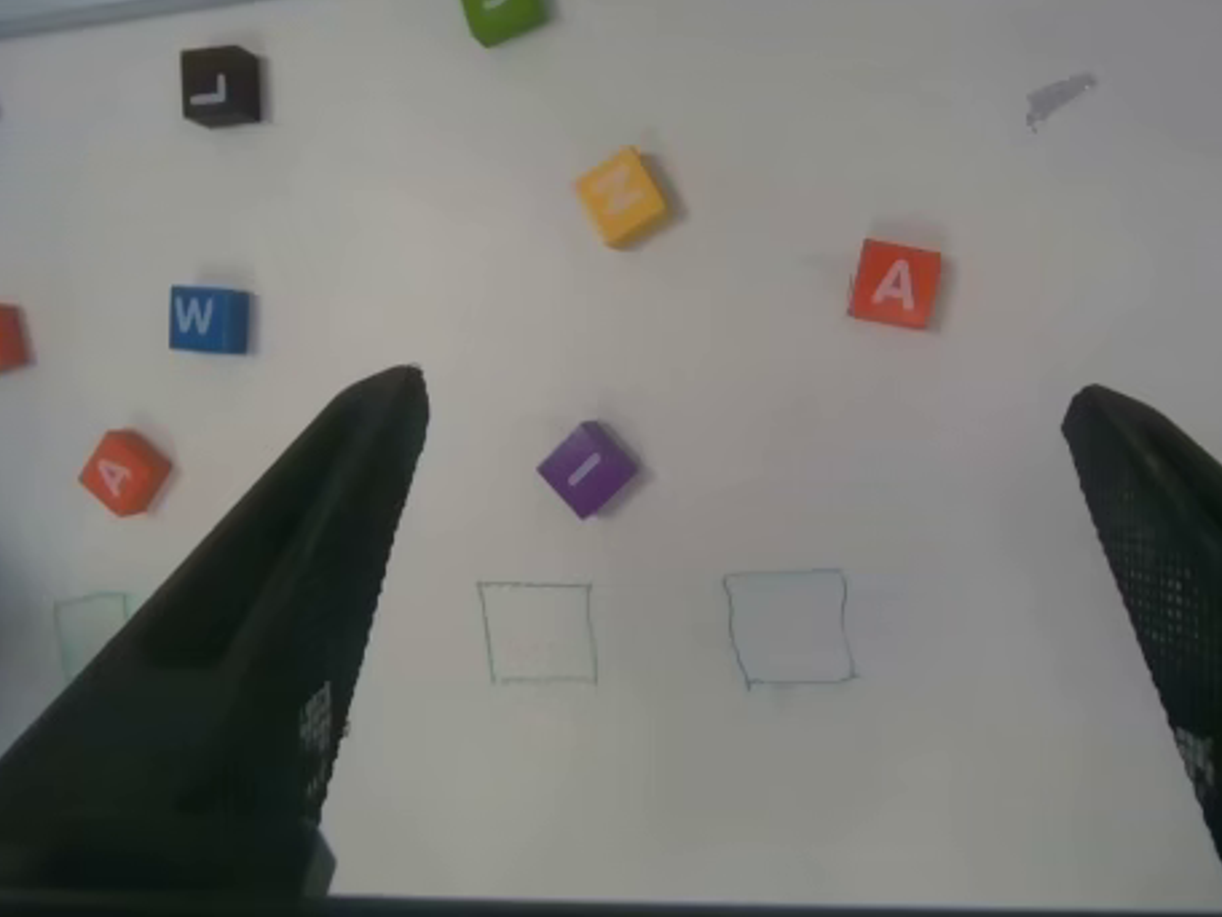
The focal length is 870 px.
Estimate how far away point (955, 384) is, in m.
0.35
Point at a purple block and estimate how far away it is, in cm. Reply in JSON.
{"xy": [585, 470], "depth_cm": 36.1}
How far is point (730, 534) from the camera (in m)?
0.37
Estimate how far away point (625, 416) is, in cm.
37.2
